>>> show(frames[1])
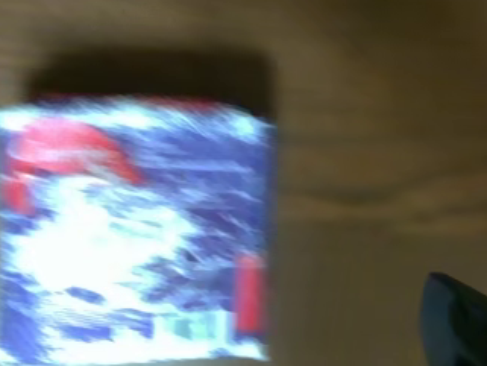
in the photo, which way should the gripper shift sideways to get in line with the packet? left
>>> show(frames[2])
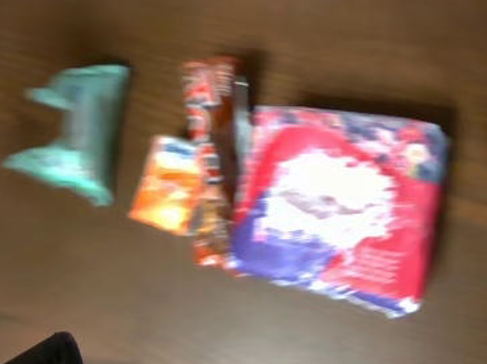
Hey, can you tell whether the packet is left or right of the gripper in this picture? right
